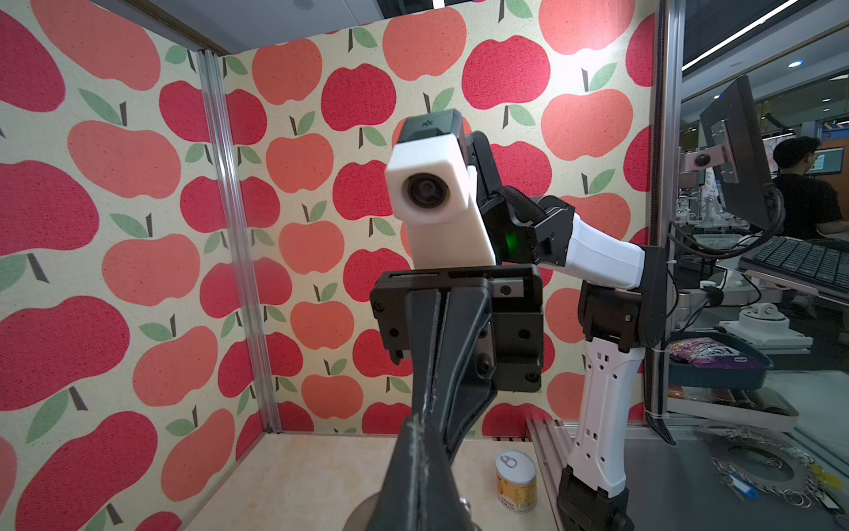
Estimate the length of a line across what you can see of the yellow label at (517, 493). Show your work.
True size ≈ 7.0 cm
Edges: (497, 490), (536, 496)
Apparent size = √((536 - 497)² + (496 - 490)²) = 39 px
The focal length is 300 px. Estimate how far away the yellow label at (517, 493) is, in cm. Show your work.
Distance from the camera = focal length · true size / apparent size = 300 · 7.0 / 39 = 53.8 cm
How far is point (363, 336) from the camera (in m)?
0.82
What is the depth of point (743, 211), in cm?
55.5
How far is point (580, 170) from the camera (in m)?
0.68
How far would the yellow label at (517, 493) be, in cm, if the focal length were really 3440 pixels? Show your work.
Distance from the camera = focal length · true size / apparent size = 3440 · 7.0 / 39 = 617.4 cm
